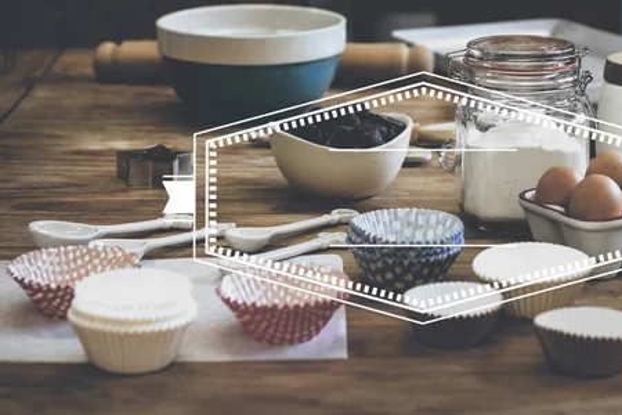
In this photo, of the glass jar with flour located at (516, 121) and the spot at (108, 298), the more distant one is the glass jar with flour located at (516, 121).
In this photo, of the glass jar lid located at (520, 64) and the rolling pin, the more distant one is the rolling pin.
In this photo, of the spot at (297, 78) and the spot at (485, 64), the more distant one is the spot at (297, 78).
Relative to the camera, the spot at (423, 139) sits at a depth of one hundred sixty-seven centimetres.
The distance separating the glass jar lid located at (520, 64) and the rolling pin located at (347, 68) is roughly fifty-nine centimetres.
